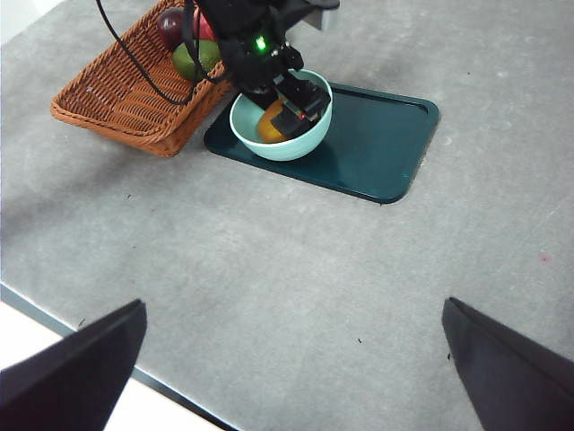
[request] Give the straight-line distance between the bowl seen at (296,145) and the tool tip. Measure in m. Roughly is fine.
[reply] 0.33
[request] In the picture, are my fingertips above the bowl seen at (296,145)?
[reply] no
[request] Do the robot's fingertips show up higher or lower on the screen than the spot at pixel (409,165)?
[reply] lower
